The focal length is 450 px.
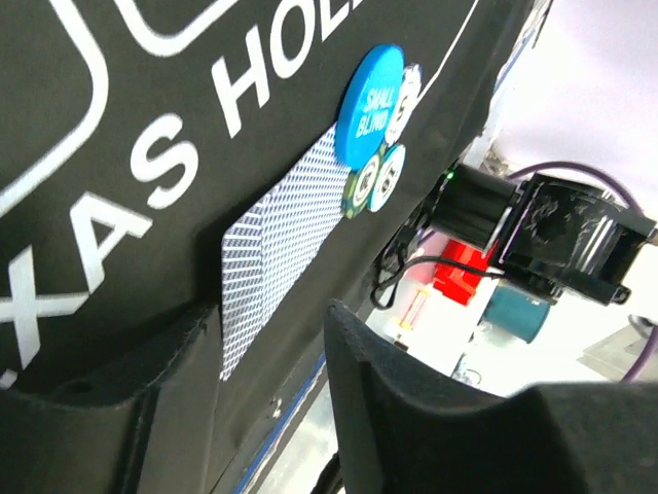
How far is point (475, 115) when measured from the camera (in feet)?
1.373

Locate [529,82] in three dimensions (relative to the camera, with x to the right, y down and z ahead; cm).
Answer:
(26.8, -22.1, 63.0)

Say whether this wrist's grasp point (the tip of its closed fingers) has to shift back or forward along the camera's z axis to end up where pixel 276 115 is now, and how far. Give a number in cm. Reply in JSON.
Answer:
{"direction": "back", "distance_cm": 1.8}

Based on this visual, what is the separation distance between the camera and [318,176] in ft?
0.574

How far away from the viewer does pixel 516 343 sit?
2578mm

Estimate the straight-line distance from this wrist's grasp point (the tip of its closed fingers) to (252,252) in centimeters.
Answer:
1.9

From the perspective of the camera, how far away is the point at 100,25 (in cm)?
6.9

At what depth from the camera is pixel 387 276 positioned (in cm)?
37.8

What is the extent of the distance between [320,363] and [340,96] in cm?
23.3

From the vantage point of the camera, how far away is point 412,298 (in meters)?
0.714

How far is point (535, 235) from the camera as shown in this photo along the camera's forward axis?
344mm

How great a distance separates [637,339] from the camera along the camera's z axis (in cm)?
88.2

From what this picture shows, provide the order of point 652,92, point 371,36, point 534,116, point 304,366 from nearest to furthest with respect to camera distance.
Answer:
point 371,36 → point 304,366 → point 652,92 → point 534,116

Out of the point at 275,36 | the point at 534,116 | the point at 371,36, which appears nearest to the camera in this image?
the point at 275,36

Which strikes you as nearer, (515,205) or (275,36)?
(275,36)

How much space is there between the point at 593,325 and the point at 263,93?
9.184 feet

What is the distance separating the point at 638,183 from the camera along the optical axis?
2.207ft

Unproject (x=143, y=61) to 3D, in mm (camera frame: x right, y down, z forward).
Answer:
(-35, -35, 80)

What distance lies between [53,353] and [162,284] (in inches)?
1.28

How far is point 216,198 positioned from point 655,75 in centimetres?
61.8

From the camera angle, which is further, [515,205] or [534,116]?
[534,116]

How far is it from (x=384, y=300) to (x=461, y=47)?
22.4 cm

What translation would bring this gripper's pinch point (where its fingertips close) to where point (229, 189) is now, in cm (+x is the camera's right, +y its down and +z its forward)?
(-0.9, -3.5, -2.2)

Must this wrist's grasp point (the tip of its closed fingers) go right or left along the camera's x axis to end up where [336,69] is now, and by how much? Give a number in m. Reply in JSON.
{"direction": "right", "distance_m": 0.022}

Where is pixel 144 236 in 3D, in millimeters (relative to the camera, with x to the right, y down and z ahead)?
(-44, -3, 102)

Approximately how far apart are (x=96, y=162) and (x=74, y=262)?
0.072 ft

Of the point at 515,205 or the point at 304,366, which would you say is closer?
the point at 304,366
